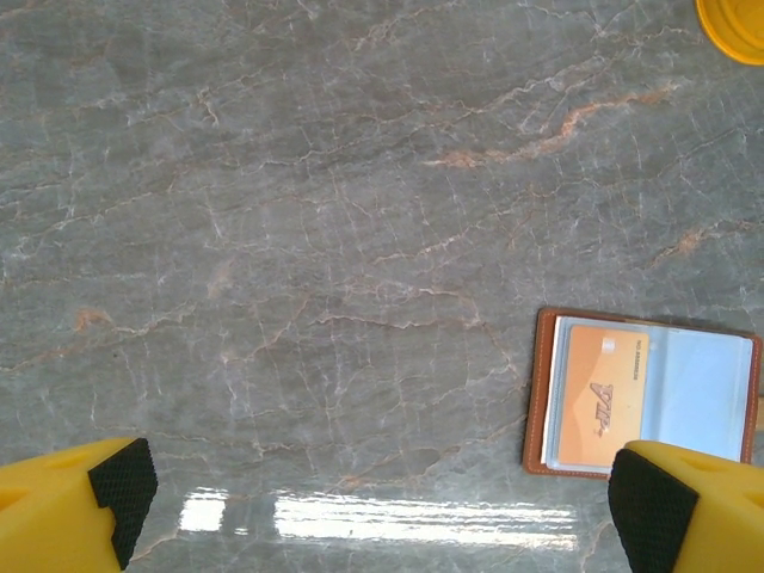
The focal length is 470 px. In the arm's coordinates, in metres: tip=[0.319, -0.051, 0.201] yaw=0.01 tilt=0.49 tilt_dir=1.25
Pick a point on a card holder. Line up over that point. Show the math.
Card holder: at (701, 373)
Where the gripper would land: (331, 350)
Offset right in the picture: about 0.238 m
Offset up in the picture: about -0.021 m
Picture right, in the arm's axes = (cos(yaw), sin(yaw)) = (cos(0.01), sin(0.01)) = (1.000, 0.010)
Picture up, in the arm's axes = (-sin(yaw), cos(yaw)) = (-0.010, 1.000)
Move = offset right * picture right + offset up * picture up = 0.238 * (1.000, 0.010) + (-0.021) * (-0.010, 1.000) = (0.238, -0.019) m
Goal = tip + move = (0.319, -0.051) + (0.238, -0.019) = (0.557, -0.070) m
Length of the move = sqrt(0.238^2 + (-0.019)^2) = 0.239 m
Lined up to begin with (within 0.02 m)? 0.239 >= 0.02, so no
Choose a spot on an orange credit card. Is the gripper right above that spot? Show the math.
Orange credit card: at (603, 400)
Where the gripper would land: (331, 350)
Offset right in the picture: about 0.169 m
Offset up in the picture: about -0.036 m
Picture right, in the arm's axes = (cos(yaw), sin(yaw)) = (cos(0.01), sin(0.01)) = (1.000, 0.010)
Picture up, in the arm's axes = (-sin(yaw), cos(yaw)) = (-0.010, 1.000)
Move = offset right * picture right + offset up * picture up = 0.169 * (1.000, 0.010) + (-0.036) * (-0.010, 1.000) = (0.169, -0.034) m
Goal = tip + move = (0.319, -0.051) + (0.169, -0.034) = (0.488, -0.085) m
Length of the move = sqrt(0.169^2 + (-0.034)^2) = 0.172 m
Lined up (within 0.02 m)? 0.172 >= 0.02, so no
